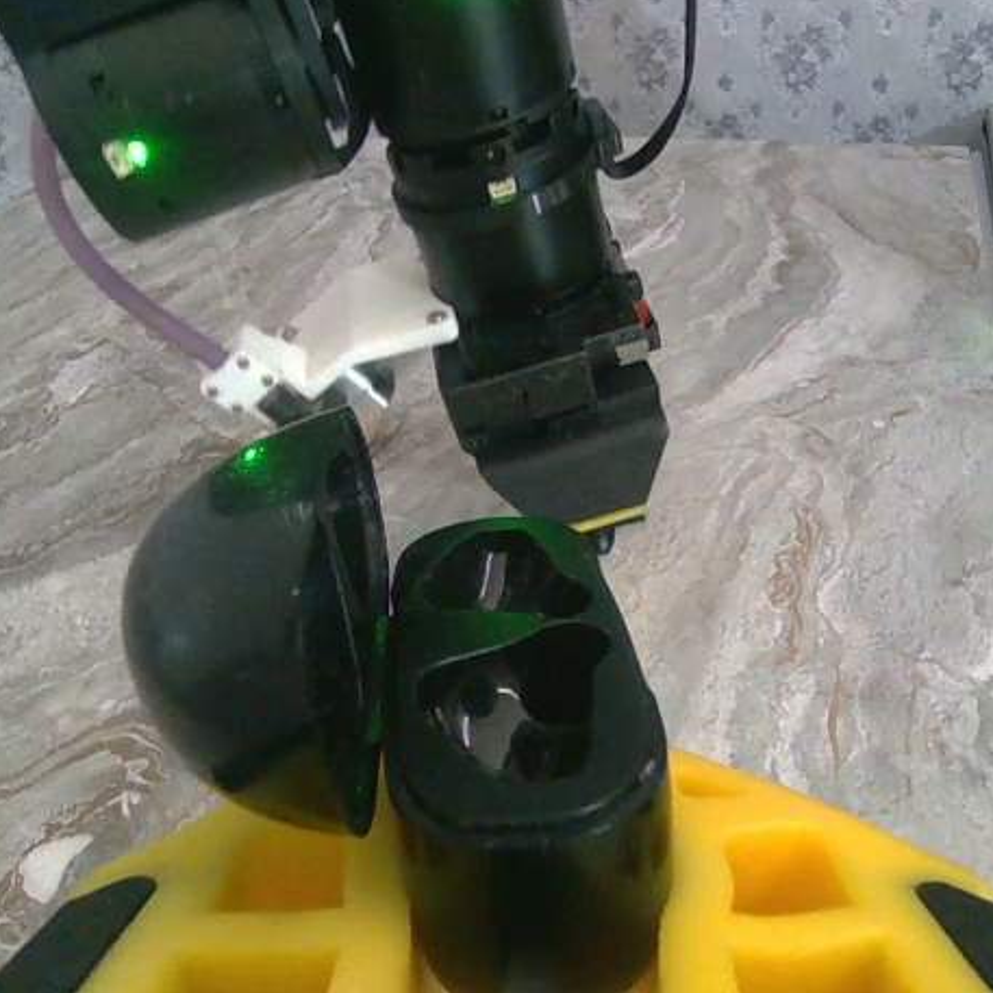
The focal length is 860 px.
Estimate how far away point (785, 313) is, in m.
0.45
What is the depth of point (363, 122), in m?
0.23
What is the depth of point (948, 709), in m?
0.27
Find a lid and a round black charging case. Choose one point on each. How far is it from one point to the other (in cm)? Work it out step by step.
Lid: pixel (257, 587), depth ~ 5.8 cm
Round black charging case: pixel (285, 668), depth ~ 5.4 cm
Gap in the image plane ~ 0.5 cm
Depth gap = 5.8 - 5.4 = 0.4 cm
Total distance = sqrt(gap in the image plane**2 + depth gap**2) = sqrt(0.5**2 + 0.4**2) = 0.6 cm
